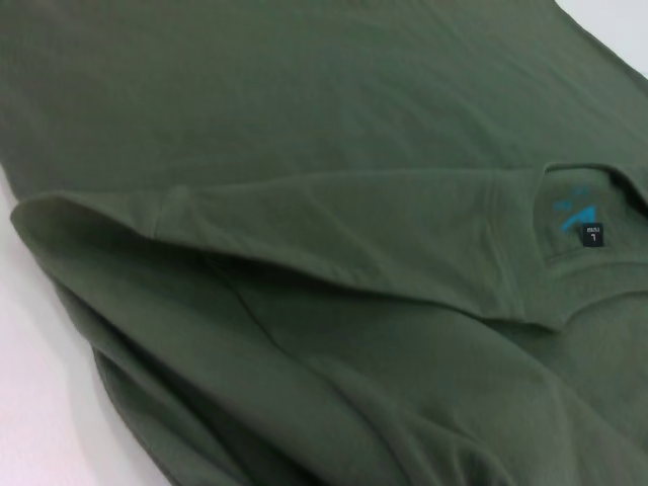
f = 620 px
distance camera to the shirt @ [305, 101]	34.4 centimeters
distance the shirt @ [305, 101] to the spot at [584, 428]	21.4 centimeters
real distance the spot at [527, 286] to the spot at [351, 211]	9.5 centimeters
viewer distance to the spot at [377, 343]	25.2 centimeters
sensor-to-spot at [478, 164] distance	36.0 centimeters
